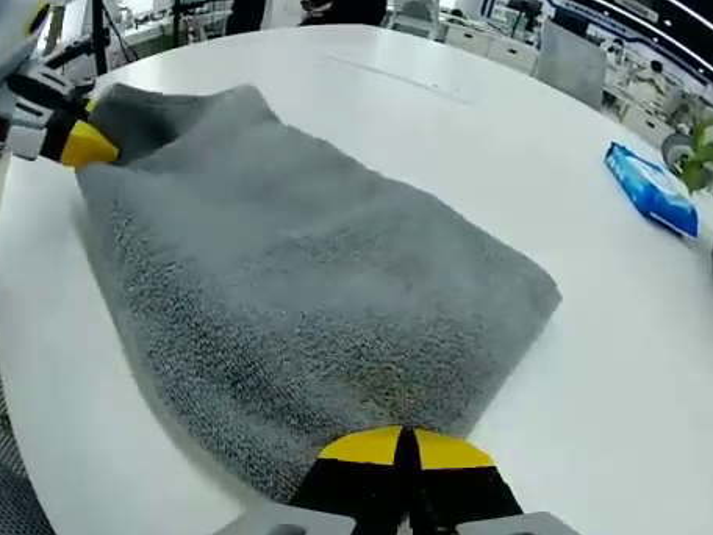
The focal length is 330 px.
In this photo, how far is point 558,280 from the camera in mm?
183

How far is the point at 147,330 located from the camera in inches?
4.62

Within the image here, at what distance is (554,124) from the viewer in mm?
440

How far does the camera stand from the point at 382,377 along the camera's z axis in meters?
0.12

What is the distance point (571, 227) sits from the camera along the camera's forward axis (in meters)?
0.23

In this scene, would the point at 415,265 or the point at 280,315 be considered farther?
the point at 415,265

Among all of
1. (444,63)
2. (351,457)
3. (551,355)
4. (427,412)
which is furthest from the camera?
(444,63)

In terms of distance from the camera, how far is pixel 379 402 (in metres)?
0.11

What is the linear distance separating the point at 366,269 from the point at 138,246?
11.5cm

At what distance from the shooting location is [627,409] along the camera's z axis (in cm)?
12.2

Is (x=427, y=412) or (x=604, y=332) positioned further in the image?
(x=604, y=332)

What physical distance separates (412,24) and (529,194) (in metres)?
2.68

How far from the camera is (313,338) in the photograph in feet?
0.39

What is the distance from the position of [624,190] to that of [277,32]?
35.66 inches

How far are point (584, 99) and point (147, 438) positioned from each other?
5.689 feet

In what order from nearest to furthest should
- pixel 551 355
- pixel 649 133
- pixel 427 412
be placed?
1. pixel 427 412
2. pixel 551 355
3. pixel 649 133

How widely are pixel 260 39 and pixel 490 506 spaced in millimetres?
883

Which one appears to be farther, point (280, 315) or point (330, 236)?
point (330, 236)

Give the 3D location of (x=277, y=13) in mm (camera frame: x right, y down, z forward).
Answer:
(-1011, -2869, 2864)

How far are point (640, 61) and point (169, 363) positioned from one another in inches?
232.25

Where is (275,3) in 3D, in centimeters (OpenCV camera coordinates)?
(-104.0, -298.1, 279.9)

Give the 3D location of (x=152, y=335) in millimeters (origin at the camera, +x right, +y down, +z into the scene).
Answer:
(-86, 27, 116)

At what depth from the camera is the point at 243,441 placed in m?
0.10
